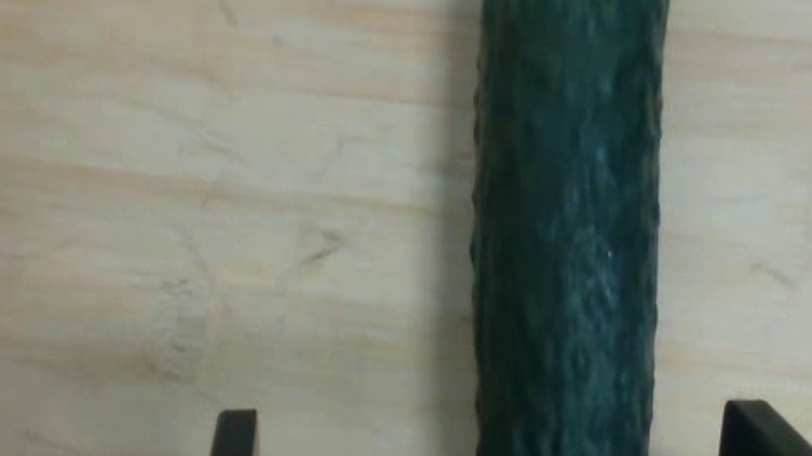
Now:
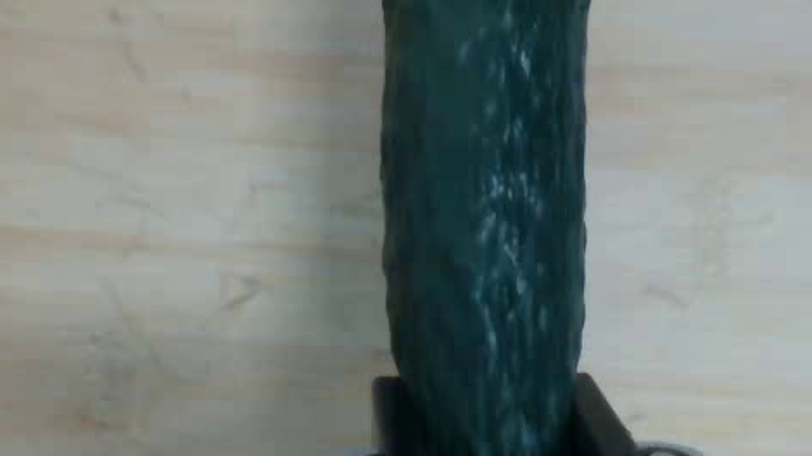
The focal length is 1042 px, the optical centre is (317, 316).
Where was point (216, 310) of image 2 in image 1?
[296, 263]
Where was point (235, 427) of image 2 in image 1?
[309, 385]
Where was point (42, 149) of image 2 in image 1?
[127, 91]
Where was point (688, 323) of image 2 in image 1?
[797, 305]
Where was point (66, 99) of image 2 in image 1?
[155, 42]
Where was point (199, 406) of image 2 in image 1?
[272, 362]
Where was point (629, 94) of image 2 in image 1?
[743, 64]
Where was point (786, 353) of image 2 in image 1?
out of view
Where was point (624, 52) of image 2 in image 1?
[739, 21]
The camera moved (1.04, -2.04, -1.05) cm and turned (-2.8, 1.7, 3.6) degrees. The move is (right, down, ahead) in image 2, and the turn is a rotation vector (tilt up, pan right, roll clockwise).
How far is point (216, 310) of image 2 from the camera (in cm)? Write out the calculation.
In image 1: (296, 263)
Lens distortion: small
Corrected for the turn = (296, 263) rotated by (2.8, -1.7, -3.6) degrees = (260, 214)
Shift in y = 214 - 310 = -96 px
Pixels from centre = 214 - 316 = -102 px
Depth = (focal length * move down - pixels from centre * move ahead) / shift = (1042 * (-2.04) - (-102) * (-1.05)) / (-96) = (-2125.68 - 107.1) / (-96) = -2232.78 / (-96) = 23.3 cm
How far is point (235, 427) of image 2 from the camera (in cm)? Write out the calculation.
In image 1: (309, 385)
Lens distortion: small
Corrected for the turn = (309, 385) rotated by (2.8, -1.7, -3.6) degrees = (281, 335)
Shift in y = 335 - 427 = -92 px
Pixels from centre = 335 - 316 = 19 px
Depth = (focal length * move down - pixels from centre * move ahead) / shift = (1042 * (-2.04) - 19 * (-1.05)) / (-92) = (-2125.68 - (-19.95)) / (-92) = -2105.73 / (-92) = 22.9 cm
